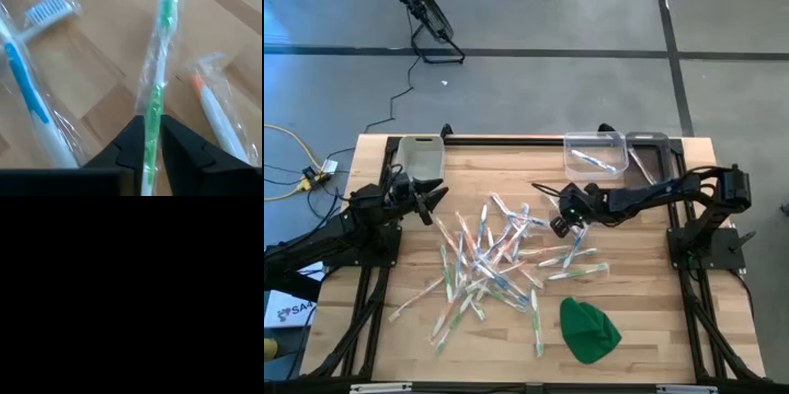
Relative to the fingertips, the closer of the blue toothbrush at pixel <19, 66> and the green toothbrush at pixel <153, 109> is the green toothbrush.
